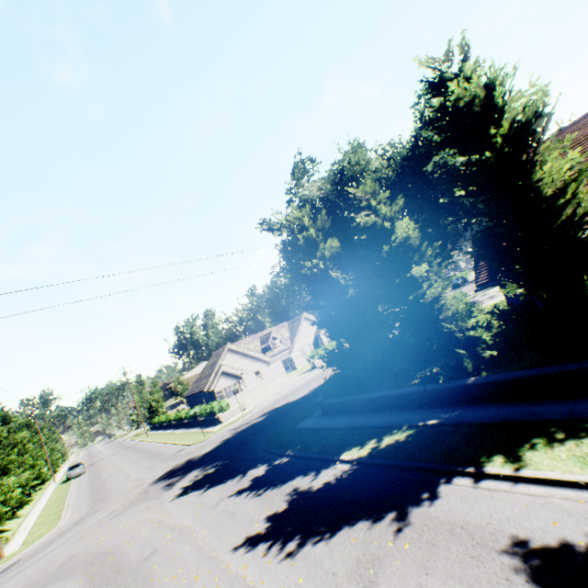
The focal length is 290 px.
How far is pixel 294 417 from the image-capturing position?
1812 centimetres

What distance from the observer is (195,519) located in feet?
35.8

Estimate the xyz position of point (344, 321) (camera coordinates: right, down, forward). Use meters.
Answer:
(2.45, 1.33, 14.41)

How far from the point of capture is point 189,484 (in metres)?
15.0

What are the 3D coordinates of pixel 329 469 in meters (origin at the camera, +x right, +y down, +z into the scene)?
(1.20, 5.97, 9.98)

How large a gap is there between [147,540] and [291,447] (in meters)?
6.27

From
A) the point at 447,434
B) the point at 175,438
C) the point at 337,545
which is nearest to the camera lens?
the point at 337,545

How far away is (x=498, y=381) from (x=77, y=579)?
52.4 ft

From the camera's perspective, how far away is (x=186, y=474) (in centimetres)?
1703

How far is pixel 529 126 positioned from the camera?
7973 millimetres

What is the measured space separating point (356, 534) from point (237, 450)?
39.6 feet

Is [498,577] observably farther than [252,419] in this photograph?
No

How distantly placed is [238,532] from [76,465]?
4473 cm

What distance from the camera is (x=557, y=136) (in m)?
13.1

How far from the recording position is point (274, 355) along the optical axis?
4484cm

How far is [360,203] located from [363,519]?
420 inches

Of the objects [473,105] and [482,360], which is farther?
[482,360]

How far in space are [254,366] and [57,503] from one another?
78.4 feet

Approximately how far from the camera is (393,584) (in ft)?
16.5

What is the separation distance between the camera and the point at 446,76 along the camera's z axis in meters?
8.85

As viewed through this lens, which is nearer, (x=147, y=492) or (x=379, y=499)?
(x=379, y=499)

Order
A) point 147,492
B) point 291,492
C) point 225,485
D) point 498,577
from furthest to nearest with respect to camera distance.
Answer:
point 147,492, point 225,485, point 291,492, point 498,577

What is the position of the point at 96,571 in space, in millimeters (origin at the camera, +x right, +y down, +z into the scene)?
(-7055, 9871, 10477)
